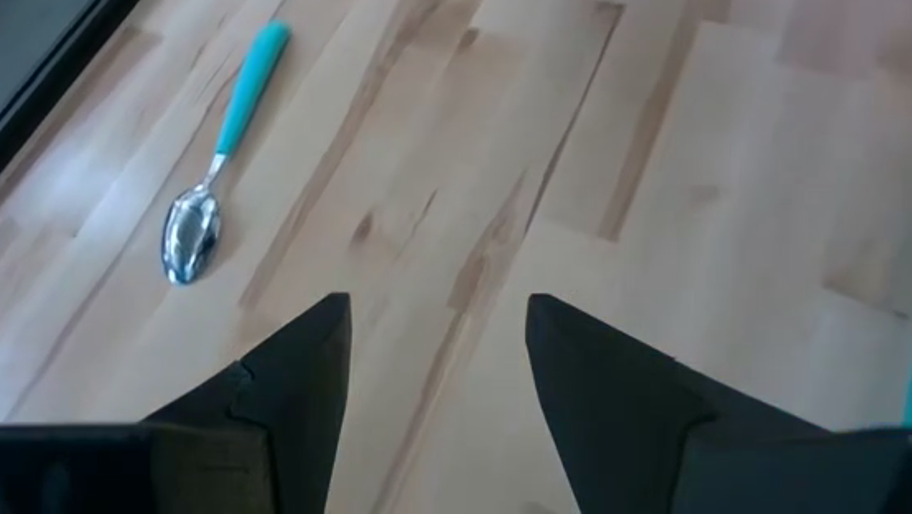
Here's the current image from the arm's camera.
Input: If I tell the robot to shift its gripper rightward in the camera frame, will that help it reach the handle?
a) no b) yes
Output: a)
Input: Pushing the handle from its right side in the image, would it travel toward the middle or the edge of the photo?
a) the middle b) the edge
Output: b)
